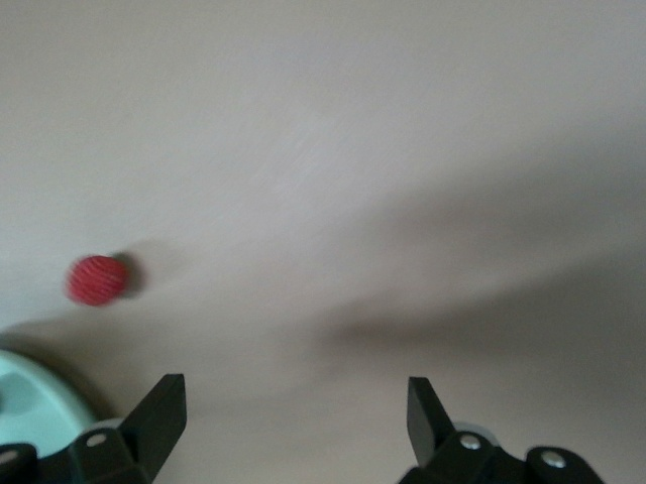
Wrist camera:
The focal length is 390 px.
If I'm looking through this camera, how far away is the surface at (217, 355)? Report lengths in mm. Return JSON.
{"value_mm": 253}
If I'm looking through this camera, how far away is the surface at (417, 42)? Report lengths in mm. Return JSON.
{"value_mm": 197}
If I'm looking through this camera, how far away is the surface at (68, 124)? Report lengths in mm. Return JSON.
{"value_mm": 250}
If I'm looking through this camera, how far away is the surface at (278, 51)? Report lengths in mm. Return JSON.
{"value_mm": 213}
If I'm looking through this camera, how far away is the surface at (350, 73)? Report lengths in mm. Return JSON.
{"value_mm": 207}
